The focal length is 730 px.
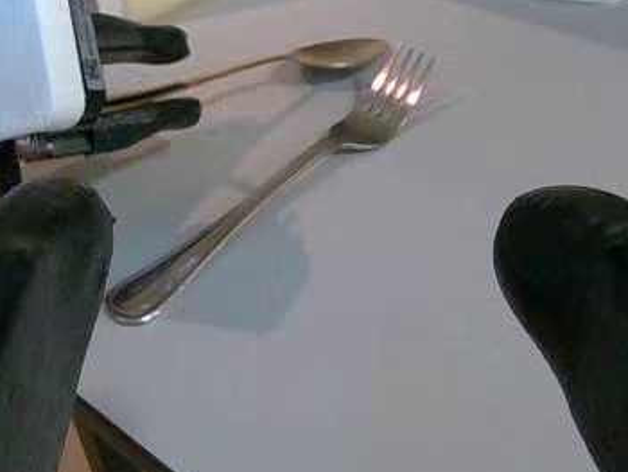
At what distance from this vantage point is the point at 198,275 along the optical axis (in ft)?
0.854

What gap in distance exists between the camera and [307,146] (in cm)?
31.5

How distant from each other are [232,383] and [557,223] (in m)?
0.156

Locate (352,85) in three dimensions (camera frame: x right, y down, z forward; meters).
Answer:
(0.019, -0.073, 0.350)

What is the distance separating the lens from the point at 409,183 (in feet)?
0.968

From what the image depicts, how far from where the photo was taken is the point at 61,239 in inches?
3.14

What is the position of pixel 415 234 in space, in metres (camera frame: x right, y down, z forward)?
(0.037, -0.001, 0.275)

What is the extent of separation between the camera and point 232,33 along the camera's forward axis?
1.280ft

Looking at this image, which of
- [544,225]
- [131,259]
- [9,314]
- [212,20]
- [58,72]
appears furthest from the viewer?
[212,20]

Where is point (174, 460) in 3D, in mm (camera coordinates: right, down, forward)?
(-39, 63, 208)

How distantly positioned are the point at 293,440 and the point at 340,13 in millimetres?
266

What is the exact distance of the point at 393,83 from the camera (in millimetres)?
338

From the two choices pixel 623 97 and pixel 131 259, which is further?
pixel 623 97

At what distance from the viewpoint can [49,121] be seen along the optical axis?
0.178m

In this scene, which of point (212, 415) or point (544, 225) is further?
point (212, 415)

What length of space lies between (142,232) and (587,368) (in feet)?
0.702

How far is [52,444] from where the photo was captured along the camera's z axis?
3.17 inches

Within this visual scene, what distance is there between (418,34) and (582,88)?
8.9 cm

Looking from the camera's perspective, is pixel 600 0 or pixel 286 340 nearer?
pixel 286 340

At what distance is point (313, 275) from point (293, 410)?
0.178 ft

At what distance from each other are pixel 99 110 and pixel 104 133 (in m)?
0.037

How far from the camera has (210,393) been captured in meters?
0.225

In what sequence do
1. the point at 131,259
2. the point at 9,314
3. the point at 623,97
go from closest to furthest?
the point at 9,314 < the point at 131,259 < the point at 623,97
